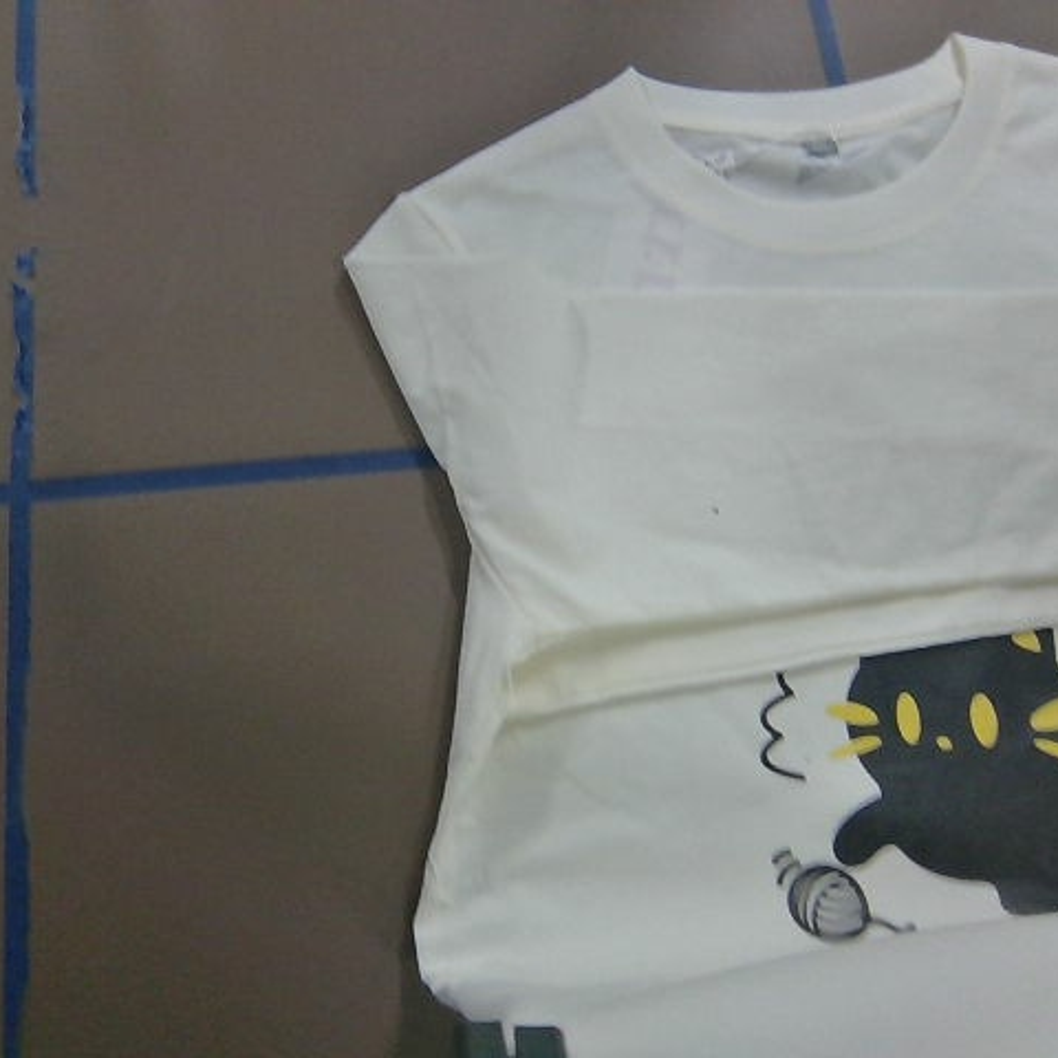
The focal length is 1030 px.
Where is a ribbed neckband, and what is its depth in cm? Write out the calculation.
Location: (968, 71)
Edge pixels: (636, 170), (997, 133)
Apparent size = √((997 − 636)² + (170 − 133)²) = 363 px
Physical size ≈ 17.9 cm
Distance = focal length × physical size ÷ apparent size = 1030 × 17.9 ÷ 363 = 50.8 cm
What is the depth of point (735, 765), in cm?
41.4
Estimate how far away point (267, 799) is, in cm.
41.5
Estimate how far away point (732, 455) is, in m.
0.451
